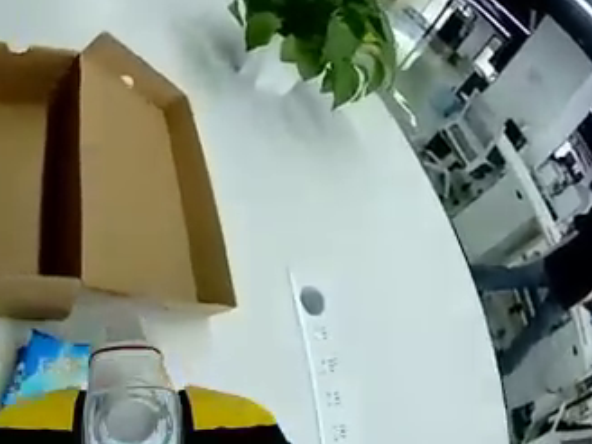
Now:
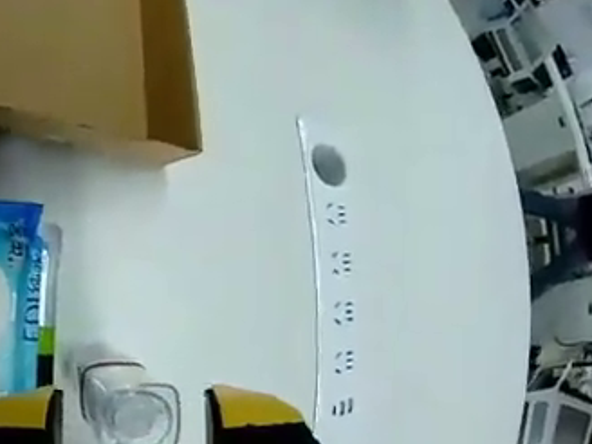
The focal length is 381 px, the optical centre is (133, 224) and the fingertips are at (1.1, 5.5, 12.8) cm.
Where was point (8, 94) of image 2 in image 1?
[126, 276]
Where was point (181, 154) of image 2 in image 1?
[221, 309]
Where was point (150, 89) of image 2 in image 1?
[195, 261]
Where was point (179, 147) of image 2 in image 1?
[221, 304]
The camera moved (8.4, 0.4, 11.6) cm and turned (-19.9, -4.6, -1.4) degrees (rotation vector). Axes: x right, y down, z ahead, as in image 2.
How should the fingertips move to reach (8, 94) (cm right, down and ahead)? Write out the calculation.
Match in image 1: (126, 276)
Lens distortion: too large to triangulate
Estimated depth: about 18.2 cm
Right of the camera: about -6.5 cm
Down from the camera: about -6.7 cm
Offset = (right, down, depth) - fingertips = (-6.5, -6.7, 18.2) - (1.1, 5.5, 12.8) = (-7.6, -12.2, 5.4) cm
Between the fingers? no
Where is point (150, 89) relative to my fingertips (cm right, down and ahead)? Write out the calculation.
Match in image 1: (195, 261)
Lens distortion: small
With the camera's turn undone = (195, 261) rotated by (19.9, 4.6, 1.4) degrees = (230, 128)
Disparity in x = 230 - 150 = 80 px
Pixels from centre = 230 - 133 = 97 px
Depth = (focal length * move right - pixels from centre * move ahead) / disparity = (381 * 8.4 - 97 * 11.6) / 80 = (3200.4 - 1125.2) / 80 = 2075.2 / 80 = 25.9 cm
Right of the camera: about 1.2 cm
Down from the camera: about -9.6 cm
Offset = (right, down, depth) - fingertips = (1.2, -9.6, 25.9) - (1.1, 5.5, 12.8) = (0.1, -15.1, 13.1) cm
Between the fingers? no
